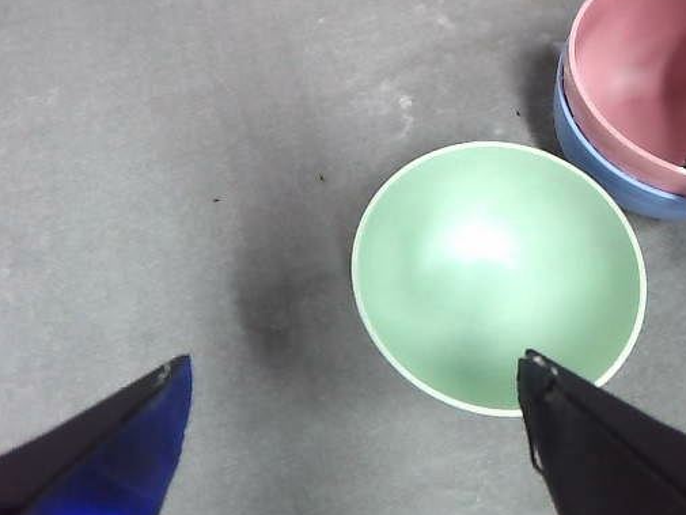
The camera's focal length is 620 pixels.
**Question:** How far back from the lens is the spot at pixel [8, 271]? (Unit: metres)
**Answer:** 0.417 metres

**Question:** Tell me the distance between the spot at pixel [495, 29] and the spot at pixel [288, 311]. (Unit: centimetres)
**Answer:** 26.8 centimetres

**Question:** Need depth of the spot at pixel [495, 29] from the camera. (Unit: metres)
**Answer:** 0.467 metres

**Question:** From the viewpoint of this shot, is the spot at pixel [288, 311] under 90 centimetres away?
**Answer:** Yes

